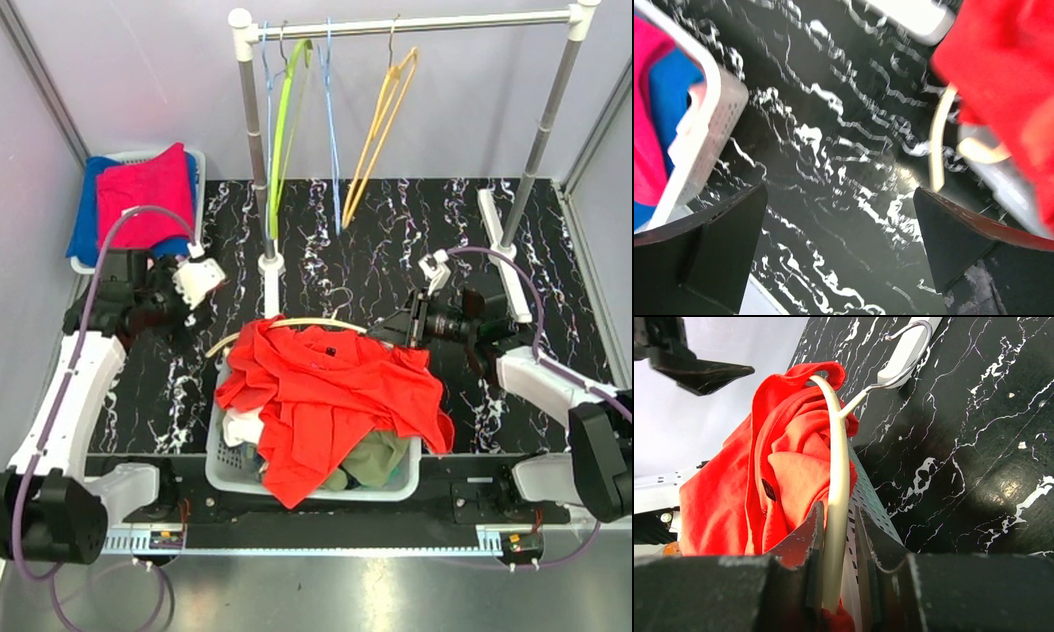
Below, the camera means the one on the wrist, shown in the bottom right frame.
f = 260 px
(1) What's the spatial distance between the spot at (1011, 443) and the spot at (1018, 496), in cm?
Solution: Roughly 4.7 cm in a straight line.
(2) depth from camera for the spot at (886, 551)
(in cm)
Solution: The camera is 8.1 cm from the spot at (886, 551).
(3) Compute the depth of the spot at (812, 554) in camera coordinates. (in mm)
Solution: Looks like 79 mm.
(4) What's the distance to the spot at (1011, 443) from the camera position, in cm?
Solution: The camera is 22.0 cm from the spot at (1011, 443).
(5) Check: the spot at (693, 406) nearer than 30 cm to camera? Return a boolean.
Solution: false
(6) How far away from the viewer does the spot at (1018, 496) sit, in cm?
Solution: Roughly 20.9 cm.
